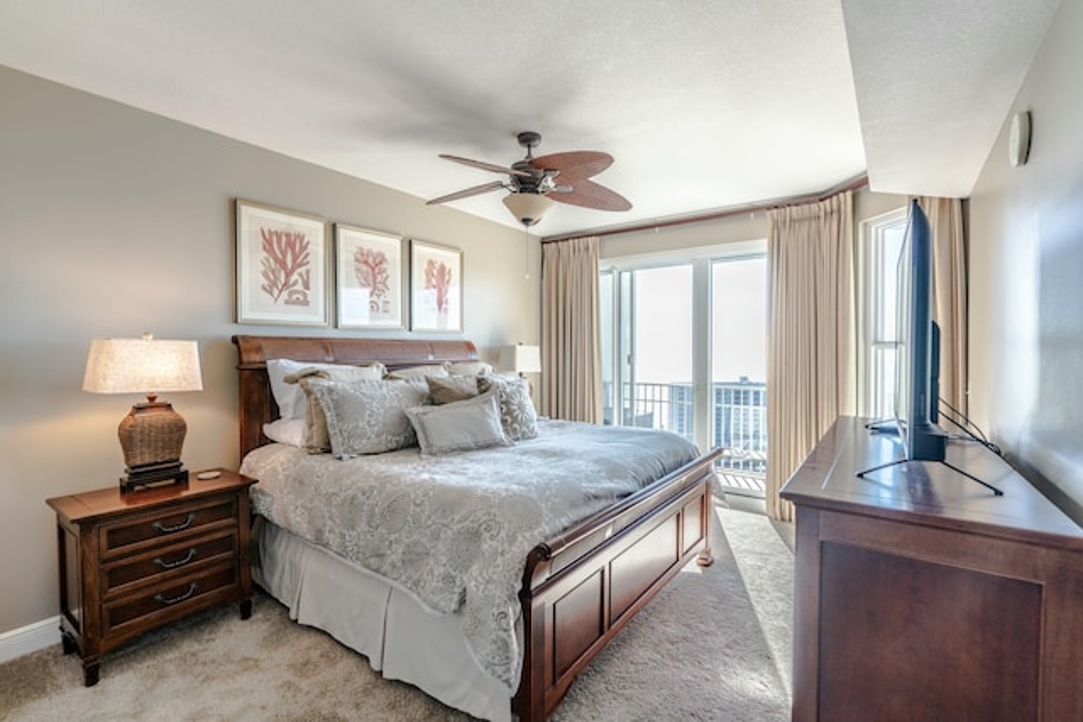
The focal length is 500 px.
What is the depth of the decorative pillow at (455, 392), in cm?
306.2
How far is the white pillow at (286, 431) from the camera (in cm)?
289.5
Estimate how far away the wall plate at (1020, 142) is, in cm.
153.6
